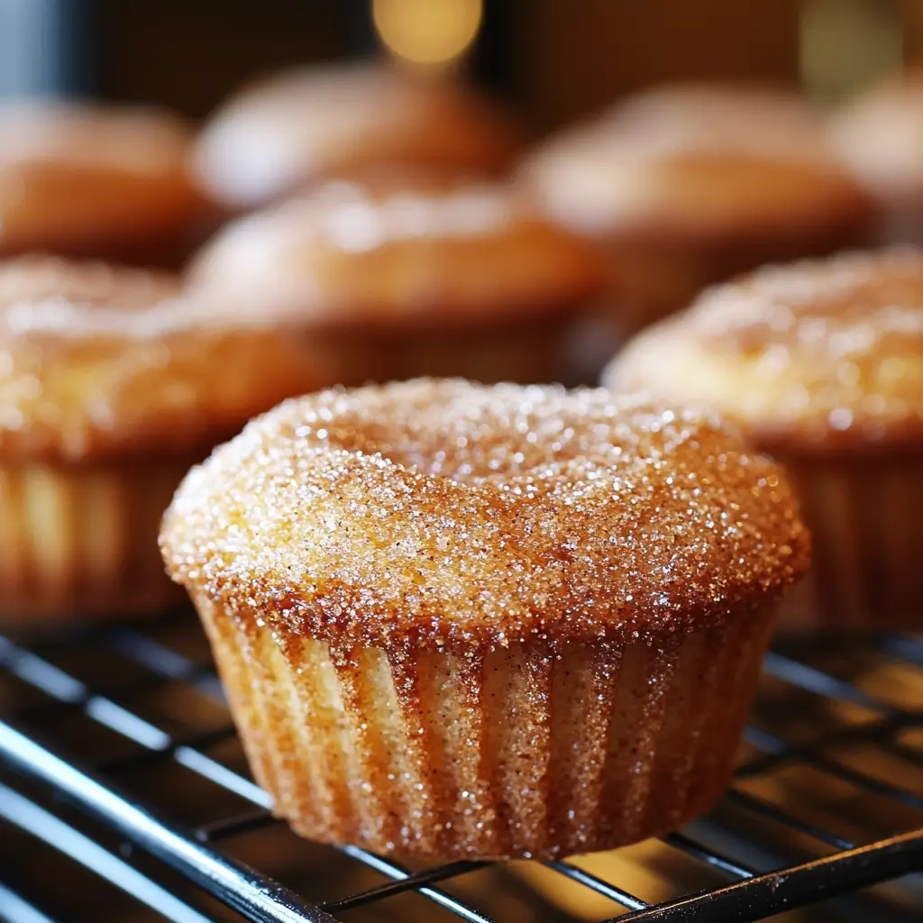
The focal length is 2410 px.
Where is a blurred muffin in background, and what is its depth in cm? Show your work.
Pixel: (409, 278)
Edge pixels: (191, 263), (593, 297)
Size in the image = √((593 − 191)² + (297 − 263)²) = 403 px
Real size ≈ 7.4 cm
Distance from the camera = focal length × real size / size in the image = 2410 × 7.4 / 403 = 44.3 cm
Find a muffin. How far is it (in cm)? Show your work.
Pixel: (488, 610)
Edge pixels: (175, 578), (770, 624)
Size in the image = √((770 − 175)² + (624 − 578)²) = 597 px
Real size ≈ 6.8 cm
Distance from the camera = focal length × real size / size in the image = 2410 × 6.8 / 597 = 27.5 cm
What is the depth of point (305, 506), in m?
0.269
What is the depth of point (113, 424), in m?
0.349
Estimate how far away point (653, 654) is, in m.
0.270
